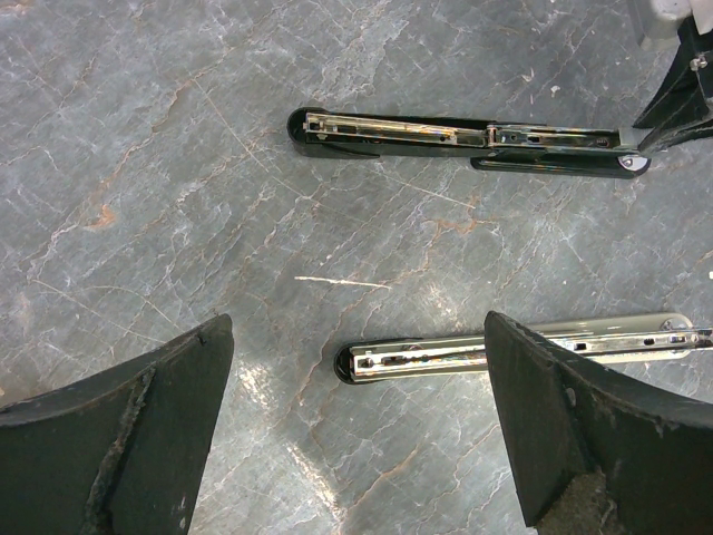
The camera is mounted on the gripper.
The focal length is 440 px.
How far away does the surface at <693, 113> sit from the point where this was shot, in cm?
about 24.8 cm
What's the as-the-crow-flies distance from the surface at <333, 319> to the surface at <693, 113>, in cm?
about 25.3 cm
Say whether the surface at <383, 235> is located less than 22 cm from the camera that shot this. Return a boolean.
false
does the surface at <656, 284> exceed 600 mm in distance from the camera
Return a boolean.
false
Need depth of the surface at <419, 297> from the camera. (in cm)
about 32.1 cm
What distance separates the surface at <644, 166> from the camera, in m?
about 0.352 m
